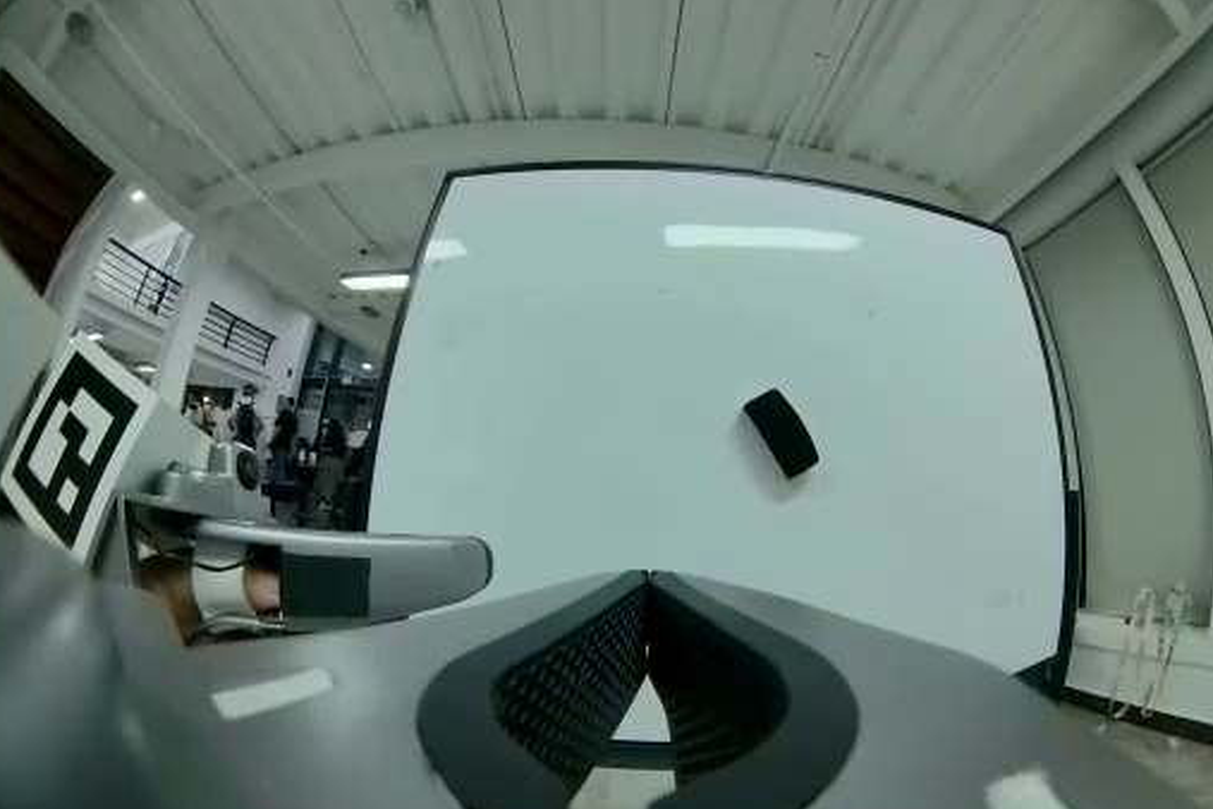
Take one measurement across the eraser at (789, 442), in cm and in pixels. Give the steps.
Actual size ≈ 11.0 cm
Opposite edges: (756, 395), (808, 470)
Apparent size = sqrt((808 - 756)^2 + (470 - 395)^2) = 91 px
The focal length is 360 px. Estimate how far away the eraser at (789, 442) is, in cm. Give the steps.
Depth = focal length * actual size / apparent size = 360 * 11.0 / 91 = 43.5 cm
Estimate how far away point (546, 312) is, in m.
0.46
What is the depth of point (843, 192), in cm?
51.7
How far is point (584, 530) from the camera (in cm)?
40.7
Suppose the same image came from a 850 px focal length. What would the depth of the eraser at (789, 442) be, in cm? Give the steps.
Depth = focal length * actual size / apparent size = 850 * 11.0 / 91 = 102.7 cm
